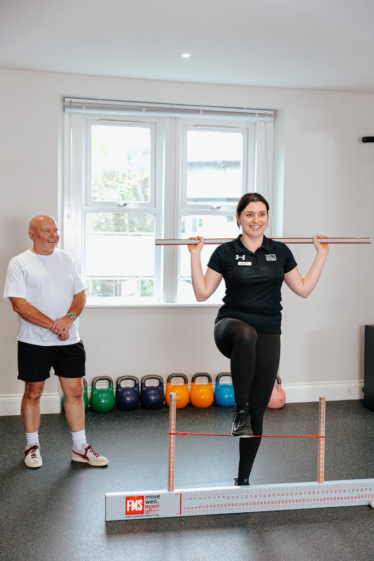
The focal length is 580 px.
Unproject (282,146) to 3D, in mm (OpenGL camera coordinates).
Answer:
(811, 1137, -4879)

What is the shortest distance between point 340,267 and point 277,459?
1.97 metres

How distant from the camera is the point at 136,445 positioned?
3.96 meters

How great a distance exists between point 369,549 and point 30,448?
207 centimetres

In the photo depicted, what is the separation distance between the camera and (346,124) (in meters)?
4.96

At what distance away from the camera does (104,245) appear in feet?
16.4

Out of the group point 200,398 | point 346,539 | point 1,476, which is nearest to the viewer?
point 346,539

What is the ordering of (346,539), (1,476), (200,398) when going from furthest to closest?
(200,398), (1,476), (346,539)

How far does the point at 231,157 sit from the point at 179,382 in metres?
2.05

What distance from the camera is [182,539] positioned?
9.04 feet

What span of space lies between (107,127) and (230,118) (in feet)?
3.45

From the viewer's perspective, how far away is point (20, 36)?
3627 millimetres

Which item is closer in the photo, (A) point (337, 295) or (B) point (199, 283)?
(B) point (199, 283)

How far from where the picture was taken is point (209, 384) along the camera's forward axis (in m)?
4.85

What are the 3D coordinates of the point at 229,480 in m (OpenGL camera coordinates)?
(0.26, -1.19, -3.44)

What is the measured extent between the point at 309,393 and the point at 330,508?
1990 millimetres

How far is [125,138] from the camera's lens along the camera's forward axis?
4992 millimetres

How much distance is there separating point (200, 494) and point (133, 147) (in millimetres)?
3118

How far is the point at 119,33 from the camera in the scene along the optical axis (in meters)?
3.53

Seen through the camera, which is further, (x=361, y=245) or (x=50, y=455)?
(x=361, y=245)

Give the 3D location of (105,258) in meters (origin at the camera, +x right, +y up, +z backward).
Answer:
(-0.71, 0.19, -5.02)

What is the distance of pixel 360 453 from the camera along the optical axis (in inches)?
152

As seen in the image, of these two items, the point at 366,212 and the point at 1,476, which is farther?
the point at 366,212
